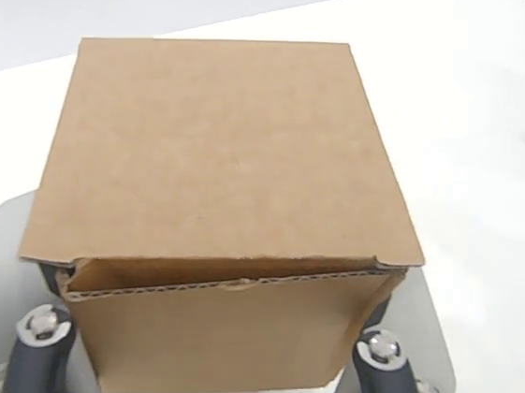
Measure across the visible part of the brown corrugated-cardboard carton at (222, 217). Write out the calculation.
True size ≈ 8.0 cm
Opposite edges: (30, 217), (409, 217)
Apparent size = 409 − 30 = 379 px
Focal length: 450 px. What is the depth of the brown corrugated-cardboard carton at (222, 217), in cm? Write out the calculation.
Distance = focal length × true size ÷ apparent size = 450 × 8.0 ÷ 379 = 9.5 cm
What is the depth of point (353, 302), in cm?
10.1
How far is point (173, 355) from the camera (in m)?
0.12
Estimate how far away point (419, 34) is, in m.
0.36
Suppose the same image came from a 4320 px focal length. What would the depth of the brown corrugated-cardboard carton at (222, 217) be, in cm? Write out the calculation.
Distance = focal length × true size ÷ apparent size = 4320 × 8.0 ÷ 379 = 91.2 cm
